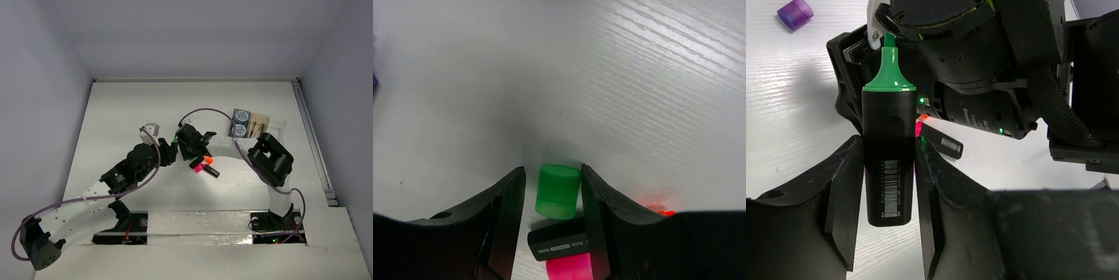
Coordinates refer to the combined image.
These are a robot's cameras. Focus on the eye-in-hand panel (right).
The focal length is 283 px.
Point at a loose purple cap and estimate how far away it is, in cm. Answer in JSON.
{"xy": [795, 14], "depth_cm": 31.0}
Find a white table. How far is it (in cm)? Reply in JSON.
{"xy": [754, 78], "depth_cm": 28.7}
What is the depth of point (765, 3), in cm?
31.0
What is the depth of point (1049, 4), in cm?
10.7
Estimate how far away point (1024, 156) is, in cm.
44.5
